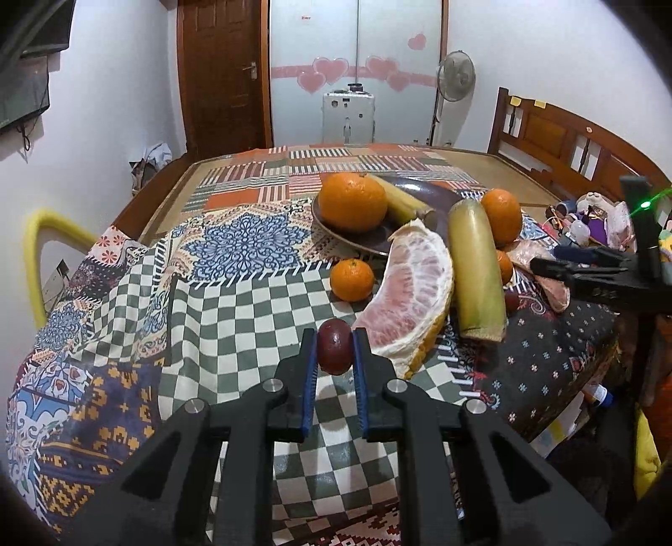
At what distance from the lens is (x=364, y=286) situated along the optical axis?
0.183 meters

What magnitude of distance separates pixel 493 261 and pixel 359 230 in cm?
11.9

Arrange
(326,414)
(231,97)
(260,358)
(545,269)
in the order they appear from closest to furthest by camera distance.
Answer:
1. (326,414)
2. (260,358)
3. (545,269)
4. (231,97)

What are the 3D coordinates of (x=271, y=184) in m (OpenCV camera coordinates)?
(-0.221, -0.293, 0.824)

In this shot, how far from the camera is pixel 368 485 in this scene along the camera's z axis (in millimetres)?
95

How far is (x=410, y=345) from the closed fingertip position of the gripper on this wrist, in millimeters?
47

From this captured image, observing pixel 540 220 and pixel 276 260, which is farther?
pixel 540 220

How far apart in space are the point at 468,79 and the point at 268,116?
1545 millimetres

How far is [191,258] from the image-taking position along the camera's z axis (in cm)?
22.7

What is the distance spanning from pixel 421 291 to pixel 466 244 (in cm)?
5.1

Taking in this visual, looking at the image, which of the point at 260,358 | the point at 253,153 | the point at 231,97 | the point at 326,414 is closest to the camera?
the point at 326,414

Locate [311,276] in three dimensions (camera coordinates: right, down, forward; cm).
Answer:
(-2.2, 0.5, 22.0)

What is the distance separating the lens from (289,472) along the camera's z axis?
0.100m

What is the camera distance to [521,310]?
181 mm

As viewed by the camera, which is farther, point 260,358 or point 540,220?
point 540,220

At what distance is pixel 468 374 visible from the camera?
0.467ft

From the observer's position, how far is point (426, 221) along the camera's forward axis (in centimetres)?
22.5

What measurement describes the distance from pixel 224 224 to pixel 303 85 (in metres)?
1.924

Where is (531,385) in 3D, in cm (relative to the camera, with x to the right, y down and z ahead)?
(13.4, 7.9, 12.7)

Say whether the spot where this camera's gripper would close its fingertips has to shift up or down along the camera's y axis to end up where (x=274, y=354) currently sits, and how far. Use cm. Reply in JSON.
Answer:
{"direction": "down", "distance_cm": 2.0}

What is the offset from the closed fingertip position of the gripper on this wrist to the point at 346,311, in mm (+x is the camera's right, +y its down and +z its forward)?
(7, -5, 58)

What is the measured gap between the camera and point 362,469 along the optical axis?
0.102 metres

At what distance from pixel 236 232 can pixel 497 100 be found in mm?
1847

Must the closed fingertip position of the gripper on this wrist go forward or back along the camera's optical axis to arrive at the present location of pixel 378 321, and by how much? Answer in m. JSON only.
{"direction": "forward", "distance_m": 0.027}

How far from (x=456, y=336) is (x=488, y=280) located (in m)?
0.047

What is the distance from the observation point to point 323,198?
0.745 ft

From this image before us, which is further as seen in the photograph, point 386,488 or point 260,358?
point 260,358
